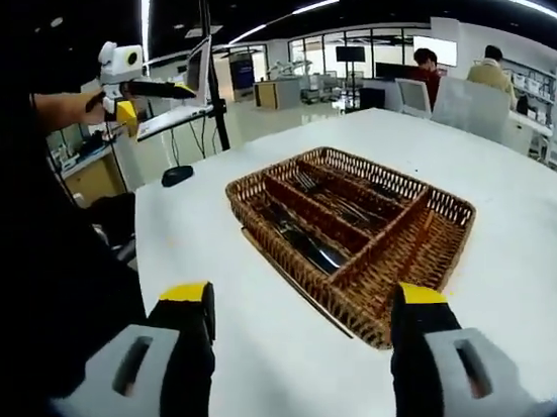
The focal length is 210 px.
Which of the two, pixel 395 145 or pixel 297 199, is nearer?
pixel 297 199

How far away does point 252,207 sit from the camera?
389 mm

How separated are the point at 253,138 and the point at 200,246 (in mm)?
3257

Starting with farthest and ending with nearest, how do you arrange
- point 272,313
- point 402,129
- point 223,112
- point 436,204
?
point 223,112
point 402,129
point 436,204
point 272,313

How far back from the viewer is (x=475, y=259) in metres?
0.207

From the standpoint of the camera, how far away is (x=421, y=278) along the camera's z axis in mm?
214

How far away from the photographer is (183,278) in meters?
0.280

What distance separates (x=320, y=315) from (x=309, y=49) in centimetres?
695.7

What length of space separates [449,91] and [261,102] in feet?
16.809

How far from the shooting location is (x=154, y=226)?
390mm

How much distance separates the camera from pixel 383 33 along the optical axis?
3562 mm

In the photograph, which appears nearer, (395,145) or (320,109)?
(395,145)

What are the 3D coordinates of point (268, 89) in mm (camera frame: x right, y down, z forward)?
(-306, -2945, 4703)

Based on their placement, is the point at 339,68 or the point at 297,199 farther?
the point at 339,68

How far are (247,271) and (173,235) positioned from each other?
0.575 feet

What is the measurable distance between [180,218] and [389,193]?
16.15 inches

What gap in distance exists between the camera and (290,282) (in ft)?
0.850

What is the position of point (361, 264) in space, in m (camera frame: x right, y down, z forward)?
(0.094, 0.066, 0.228)

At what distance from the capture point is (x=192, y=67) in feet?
2.163

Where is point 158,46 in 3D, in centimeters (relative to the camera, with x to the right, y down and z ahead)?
(-376.2, -460.7, 417.9)

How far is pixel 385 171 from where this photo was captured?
355 millimetres

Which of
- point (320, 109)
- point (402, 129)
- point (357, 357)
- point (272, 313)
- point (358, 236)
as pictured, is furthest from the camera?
point (320, 109)

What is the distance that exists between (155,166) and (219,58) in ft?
14.443
